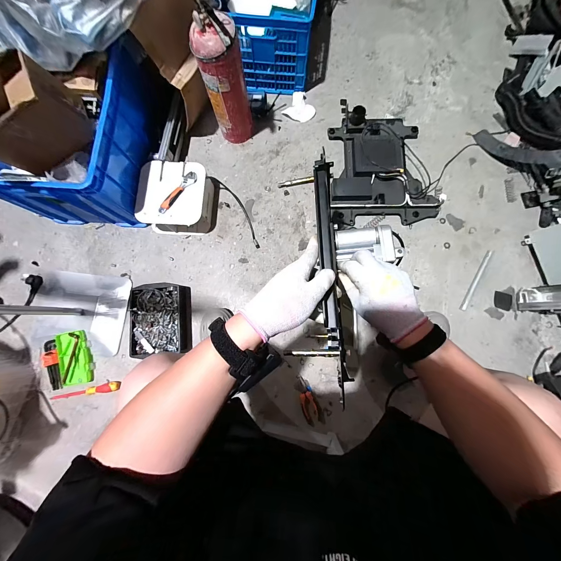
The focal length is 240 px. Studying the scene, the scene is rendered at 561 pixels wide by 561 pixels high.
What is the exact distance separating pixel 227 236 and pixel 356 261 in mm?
665

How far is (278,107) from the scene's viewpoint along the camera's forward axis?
995 millimetres

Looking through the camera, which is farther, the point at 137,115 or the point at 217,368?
the point at 137,115

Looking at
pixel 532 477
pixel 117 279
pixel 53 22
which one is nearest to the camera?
pixel 532 477

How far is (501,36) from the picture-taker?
0.992 m

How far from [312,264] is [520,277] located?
39.77 inches

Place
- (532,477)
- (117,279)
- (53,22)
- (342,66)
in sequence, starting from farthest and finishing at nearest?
1. (342,66)
2. (117,279)
3. (53,22)
4. (532,477)

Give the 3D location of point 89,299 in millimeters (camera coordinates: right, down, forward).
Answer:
(-727, 72, 901)

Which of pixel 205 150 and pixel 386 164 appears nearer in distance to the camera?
pixel 386 164

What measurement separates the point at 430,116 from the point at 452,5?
534 millimetres

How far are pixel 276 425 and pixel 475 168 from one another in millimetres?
1220

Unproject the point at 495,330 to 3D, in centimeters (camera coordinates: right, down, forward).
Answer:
(78.2, 18.3, 86.1)

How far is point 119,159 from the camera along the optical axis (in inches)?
30.65

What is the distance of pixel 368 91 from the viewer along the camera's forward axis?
1.002m

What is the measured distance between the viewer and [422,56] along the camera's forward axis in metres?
1.005

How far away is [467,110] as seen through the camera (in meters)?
0.966

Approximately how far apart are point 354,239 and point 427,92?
1.018m

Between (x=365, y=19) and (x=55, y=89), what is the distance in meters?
1.232

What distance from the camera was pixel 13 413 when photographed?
0.809 m

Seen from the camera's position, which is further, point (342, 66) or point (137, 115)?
point (342, 66)

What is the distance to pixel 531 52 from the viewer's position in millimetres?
950

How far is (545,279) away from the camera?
2.751ft

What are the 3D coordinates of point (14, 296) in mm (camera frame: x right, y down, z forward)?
(-1058, 63, 941)
